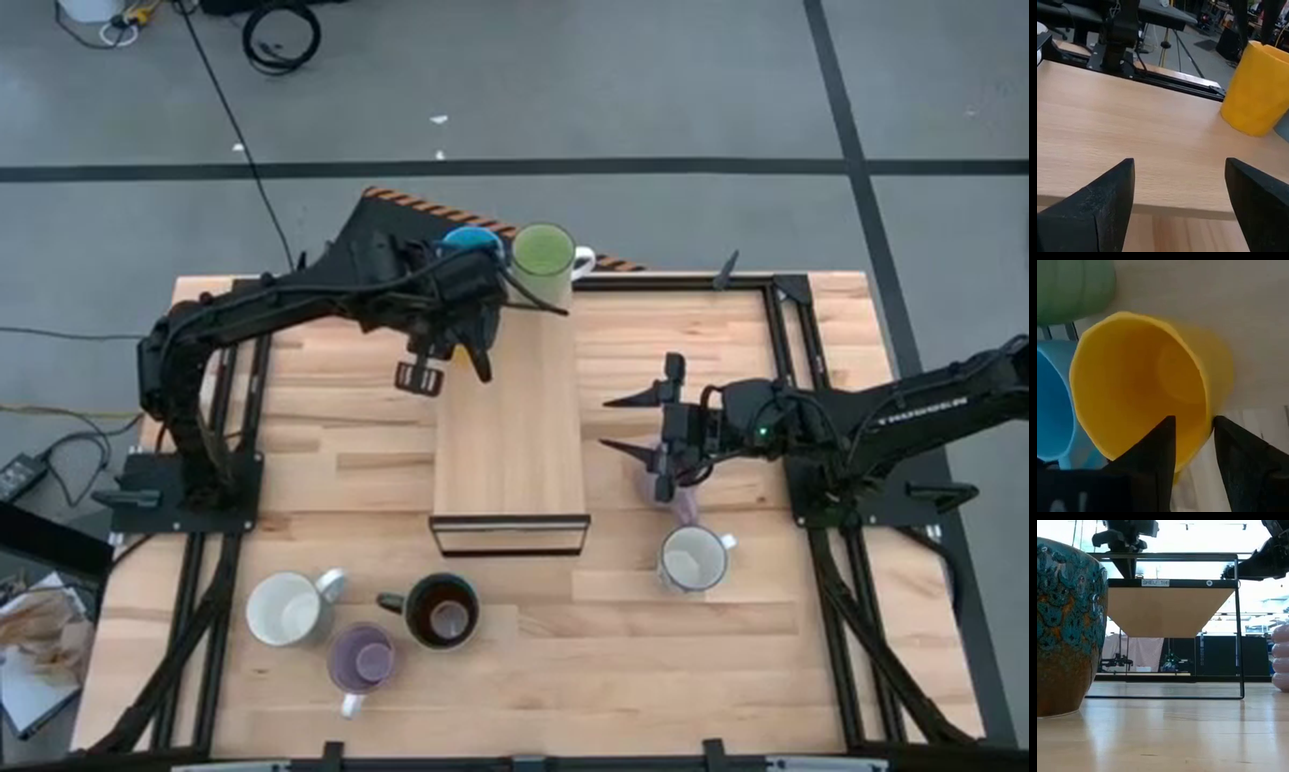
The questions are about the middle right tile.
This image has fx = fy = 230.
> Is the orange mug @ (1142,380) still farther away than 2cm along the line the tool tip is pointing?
Yes.
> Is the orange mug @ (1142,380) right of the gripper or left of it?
Left.
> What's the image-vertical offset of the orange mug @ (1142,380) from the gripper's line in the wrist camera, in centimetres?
Up: 0.5cm.
